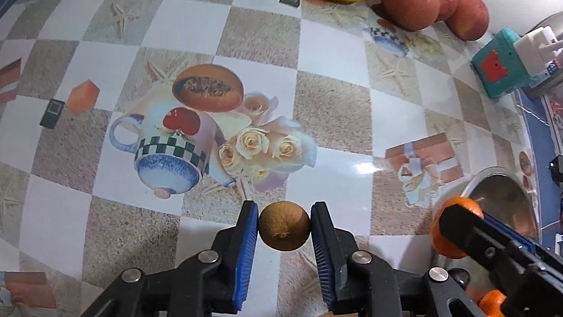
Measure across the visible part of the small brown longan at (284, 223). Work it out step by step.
True span ≈ 2.5 cm
Edge pixels: (284, 200), (284, 251)
Span in the image = 251 − 200 = 51 px
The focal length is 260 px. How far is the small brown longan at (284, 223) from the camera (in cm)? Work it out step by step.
Distance from the camera = focal length × true span ÷ span in the image = 260 × 2.5 ÷ 51 = 12.7 cm
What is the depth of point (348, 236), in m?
0.10
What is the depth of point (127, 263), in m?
0.13
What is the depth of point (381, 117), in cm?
20.7
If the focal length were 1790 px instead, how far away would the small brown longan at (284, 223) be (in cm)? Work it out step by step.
Distance from the camera = focal length × true span ÷ span in the image = 1790 × 2.5 ÷ 51 = 87.7 cm
